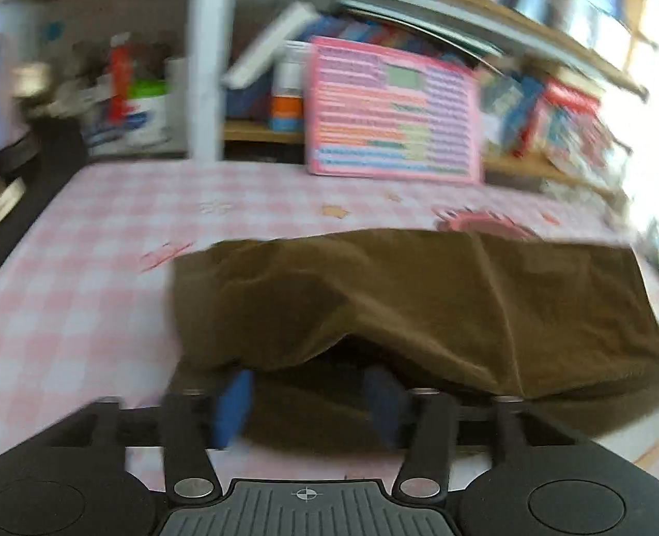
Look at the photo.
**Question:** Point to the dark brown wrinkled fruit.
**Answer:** I don't see a dark brown wrinkled fruit.

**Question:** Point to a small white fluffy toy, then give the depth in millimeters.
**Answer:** I don't see the small white fluffy toy anywhere in the frame.

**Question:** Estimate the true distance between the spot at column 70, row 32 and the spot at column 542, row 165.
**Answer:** 1065 millimetres

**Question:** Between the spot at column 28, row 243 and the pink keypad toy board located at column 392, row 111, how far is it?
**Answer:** 527 millimetres

